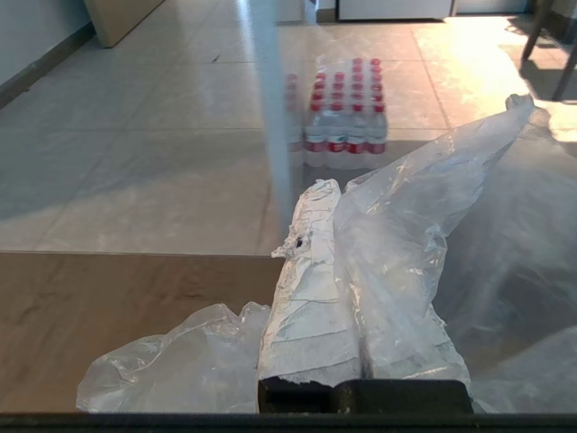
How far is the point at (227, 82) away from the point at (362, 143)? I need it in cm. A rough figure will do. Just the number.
85
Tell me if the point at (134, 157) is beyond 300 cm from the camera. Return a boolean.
false
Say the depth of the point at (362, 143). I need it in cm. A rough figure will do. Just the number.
117
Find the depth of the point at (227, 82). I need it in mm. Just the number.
1756
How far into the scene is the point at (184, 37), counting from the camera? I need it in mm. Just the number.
2207
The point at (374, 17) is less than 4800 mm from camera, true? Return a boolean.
true
